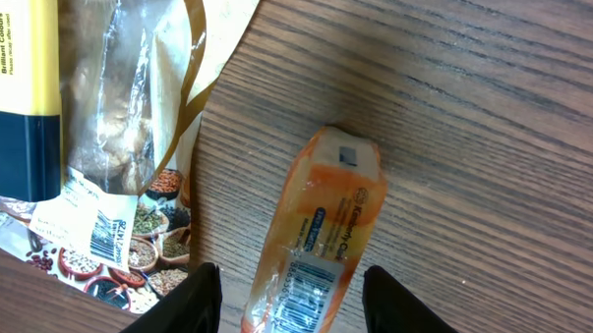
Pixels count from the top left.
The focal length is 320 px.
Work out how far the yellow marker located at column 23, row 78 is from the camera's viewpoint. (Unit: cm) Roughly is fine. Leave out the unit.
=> 11
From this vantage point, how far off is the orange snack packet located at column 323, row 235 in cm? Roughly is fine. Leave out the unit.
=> 9
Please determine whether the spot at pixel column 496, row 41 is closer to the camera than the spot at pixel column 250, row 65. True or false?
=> True.
